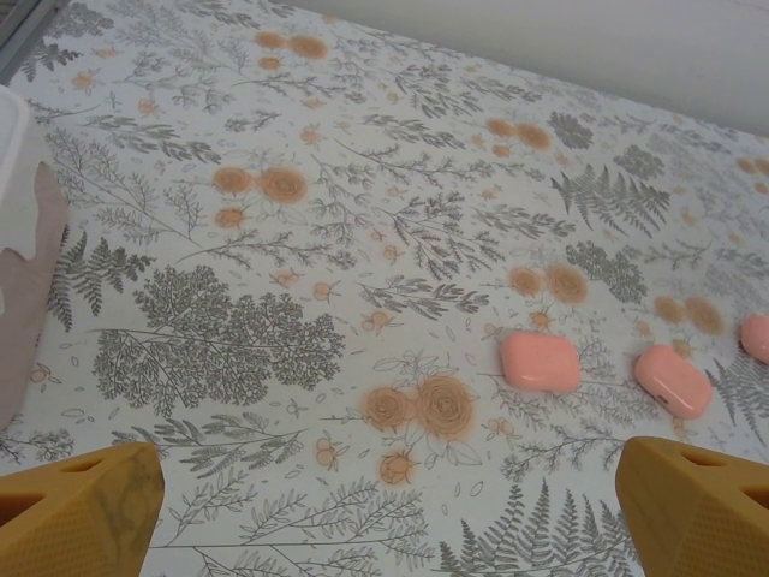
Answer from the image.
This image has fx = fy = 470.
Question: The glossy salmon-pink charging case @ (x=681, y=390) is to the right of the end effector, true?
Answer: yep

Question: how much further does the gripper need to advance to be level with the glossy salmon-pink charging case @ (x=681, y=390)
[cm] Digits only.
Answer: 23.0

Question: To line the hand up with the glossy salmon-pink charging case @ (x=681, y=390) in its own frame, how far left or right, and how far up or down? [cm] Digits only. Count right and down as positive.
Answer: 23.2, 15.6

